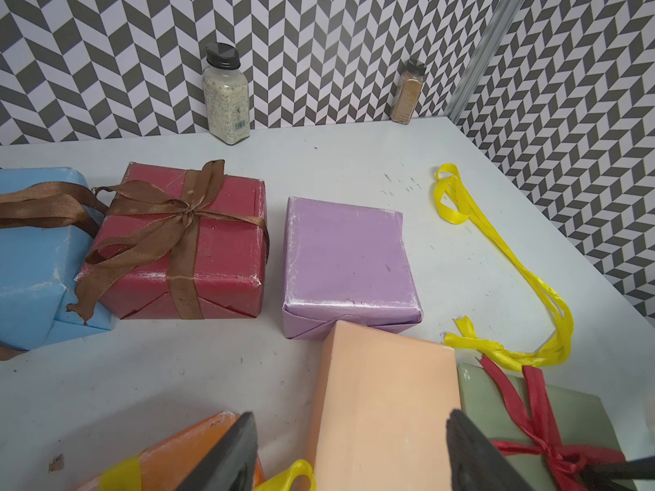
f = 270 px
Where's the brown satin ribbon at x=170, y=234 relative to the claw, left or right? Left.
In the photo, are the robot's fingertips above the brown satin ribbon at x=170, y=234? No.
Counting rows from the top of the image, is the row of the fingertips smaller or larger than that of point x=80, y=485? Smaller.
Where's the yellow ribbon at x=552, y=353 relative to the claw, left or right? Right.
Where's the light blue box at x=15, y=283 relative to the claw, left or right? Left.
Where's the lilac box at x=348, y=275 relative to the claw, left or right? Right.
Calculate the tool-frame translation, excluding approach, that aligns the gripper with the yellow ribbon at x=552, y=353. Right 307 mm, down 196 mm.
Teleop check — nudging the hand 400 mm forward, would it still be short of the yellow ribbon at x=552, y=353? No.
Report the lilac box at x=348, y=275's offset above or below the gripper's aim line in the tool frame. Down 51 mm.
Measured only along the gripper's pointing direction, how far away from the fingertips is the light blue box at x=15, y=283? 107 mm.
